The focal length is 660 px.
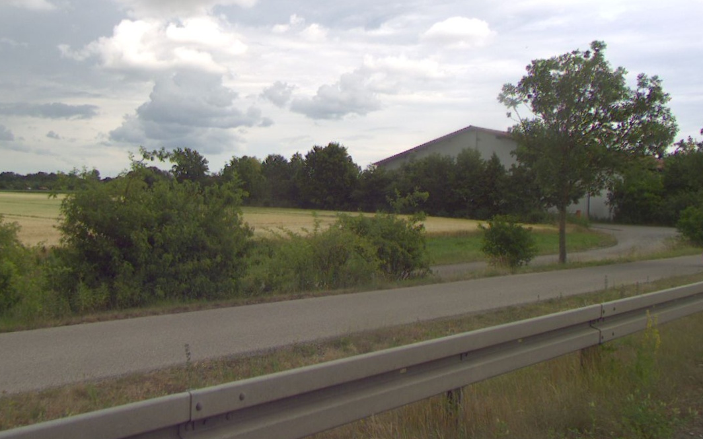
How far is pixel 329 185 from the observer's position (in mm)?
74227

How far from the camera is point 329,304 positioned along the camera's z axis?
10.3m

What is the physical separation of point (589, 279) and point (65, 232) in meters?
11.4

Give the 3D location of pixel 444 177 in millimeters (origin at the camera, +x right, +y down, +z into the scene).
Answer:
(8572, -3865, 65309)

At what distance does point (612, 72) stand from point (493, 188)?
1716 inches

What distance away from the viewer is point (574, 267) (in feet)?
62.6

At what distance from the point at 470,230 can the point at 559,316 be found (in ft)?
103

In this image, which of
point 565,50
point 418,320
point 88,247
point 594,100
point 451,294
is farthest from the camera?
point 565,50

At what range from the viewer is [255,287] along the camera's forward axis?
11976 mm

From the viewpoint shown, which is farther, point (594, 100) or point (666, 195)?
point (666, 195)

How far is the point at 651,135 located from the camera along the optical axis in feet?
70.6

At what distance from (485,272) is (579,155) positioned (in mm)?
6414

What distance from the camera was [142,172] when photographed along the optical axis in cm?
987

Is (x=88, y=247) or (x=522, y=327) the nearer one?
(x=522, y=327)

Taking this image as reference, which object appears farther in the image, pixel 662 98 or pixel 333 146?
pixel 333 146

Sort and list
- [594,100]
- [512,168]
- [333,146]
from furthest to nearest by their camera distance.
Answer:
[333,146] > [512,168] > [594,100]

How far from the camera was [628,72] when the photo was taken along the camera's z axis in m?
22.4

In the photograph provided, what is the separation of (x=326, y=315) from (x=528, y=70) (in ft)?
51.0

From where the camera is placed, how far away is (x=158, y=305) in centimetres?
953

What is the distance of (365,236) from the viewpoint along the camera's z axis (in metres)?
13.8

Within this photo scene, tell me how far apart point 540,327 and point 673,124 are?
573 inches

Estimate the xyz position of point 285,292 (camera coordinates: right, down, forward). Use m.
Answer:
(-1.17, 1.22, 11.40)

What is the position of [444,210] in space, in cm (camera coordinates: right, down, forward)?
(845, -87, 6429)
